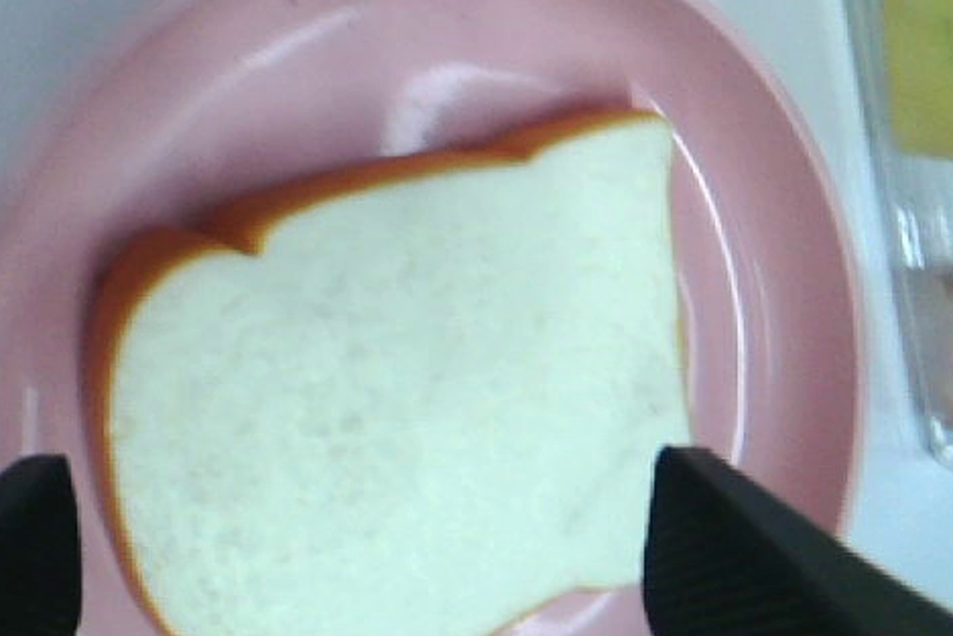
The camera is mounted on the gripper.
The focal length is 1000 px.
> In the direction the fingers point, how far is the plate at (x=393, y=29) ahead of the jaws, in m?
0.106 metres along the approach axis.
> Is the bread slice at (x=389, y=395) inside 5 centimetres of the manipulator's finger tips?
no
